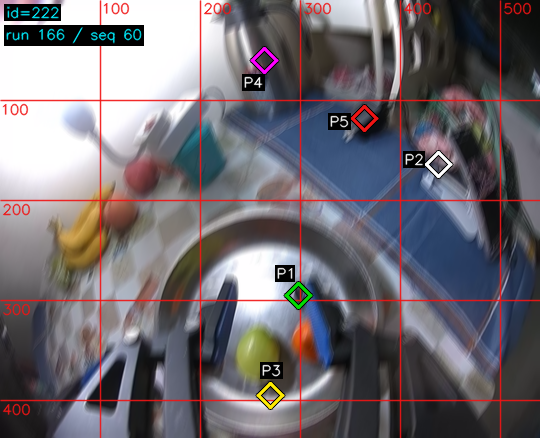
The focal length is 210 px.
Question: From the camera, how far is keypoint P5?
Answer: 257 mm.

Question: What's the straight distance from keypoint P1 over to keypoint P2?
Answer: 275 mm.

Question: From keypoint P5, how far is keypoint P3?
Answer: 381 mm.

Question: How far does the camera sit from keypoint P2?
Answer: 217 mm.

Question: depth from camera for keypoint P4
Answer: 284 mm.

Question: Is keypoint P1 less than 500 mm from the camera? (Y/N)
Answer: Y.

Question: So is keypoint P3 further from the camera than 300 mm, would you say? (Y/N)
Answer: N.

